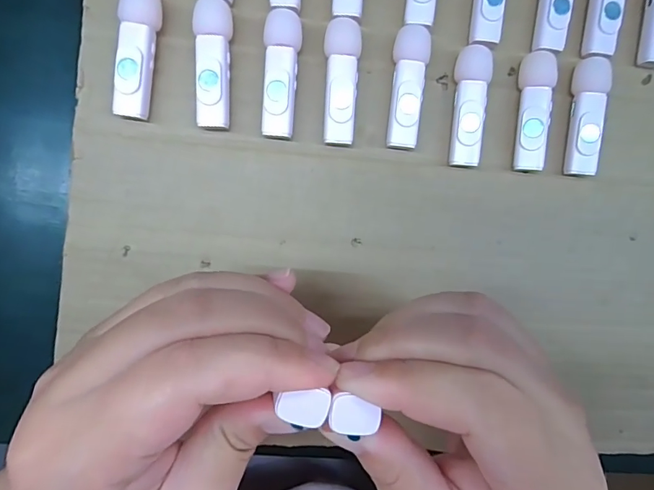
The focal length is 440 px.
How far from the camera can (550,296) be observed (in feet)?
0.82

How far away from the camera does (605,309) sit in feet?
0.83

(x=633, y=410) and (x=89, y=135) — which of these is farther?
(x=633, y=410)

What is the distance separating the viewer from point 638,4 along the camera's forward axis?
0.25 metres

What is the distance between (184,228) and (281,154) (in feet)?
0.21

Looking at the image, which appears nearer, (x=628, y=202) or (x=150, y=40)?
(x=150, y=40)

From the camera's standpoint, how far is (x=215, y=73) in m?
0.22

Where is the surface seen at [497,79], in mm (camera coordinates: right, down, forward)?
(98, -96, 245)

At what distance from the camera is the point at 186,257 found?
235 millimetres

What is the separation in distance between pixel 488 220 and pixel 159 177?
183mm

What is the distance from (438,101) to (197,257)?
158 mm

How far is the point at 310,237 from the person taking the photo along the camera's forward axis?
241mm

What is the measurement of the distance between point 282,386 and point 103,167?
0.17 meters

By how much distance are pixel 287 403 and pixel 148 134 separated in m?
0.17

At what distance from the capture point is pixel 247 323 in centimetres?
12.9

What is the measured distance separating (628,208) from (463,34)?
0.14 metres

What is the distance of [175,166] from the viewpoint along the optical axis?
0.23 metres

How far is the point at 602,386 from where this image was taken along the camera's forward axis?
0.25 meters

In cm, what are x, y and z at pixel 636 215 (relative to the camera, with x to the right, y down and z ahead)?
(18.4, -1.8, 25.2)

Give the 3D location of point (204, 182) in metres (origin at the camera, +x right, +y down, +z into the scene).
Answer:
(-0.065, -0.033, 0.235)
